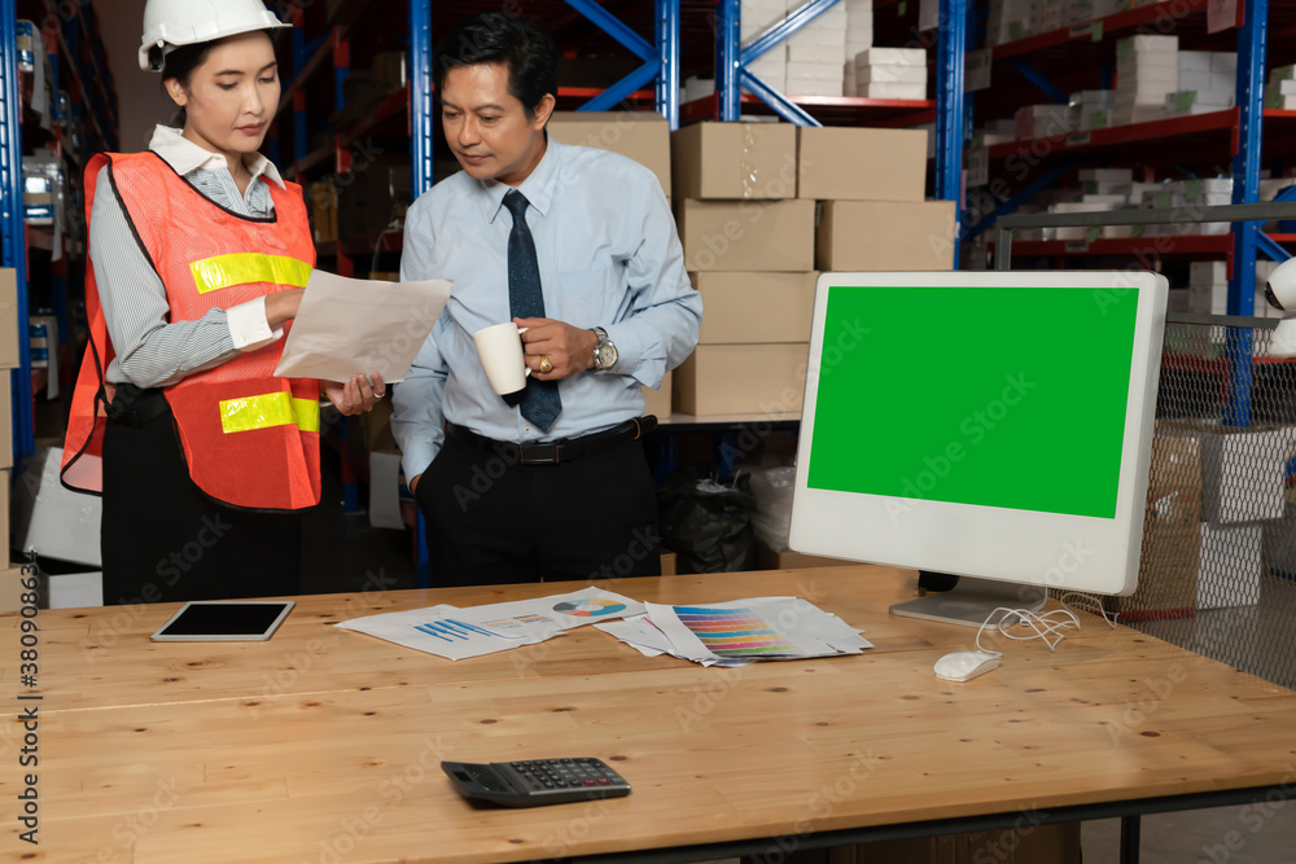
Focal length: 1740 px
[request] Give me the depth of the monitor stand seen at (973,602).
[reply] I'd estimate 231.8 centimetres.
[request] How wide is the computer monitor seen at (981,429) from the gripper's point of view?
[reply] roughly 45.3 centimetres
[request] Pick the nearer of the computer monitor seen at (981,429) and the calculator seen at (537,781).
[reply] The calculator is closer to the camera.
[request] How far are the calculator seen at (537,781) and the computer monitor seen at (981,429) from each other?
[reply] Best guess: 78.3 centimetres.
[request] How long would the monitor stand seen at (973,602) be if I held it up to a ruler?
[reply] Best guess, 21.1 centimetres.
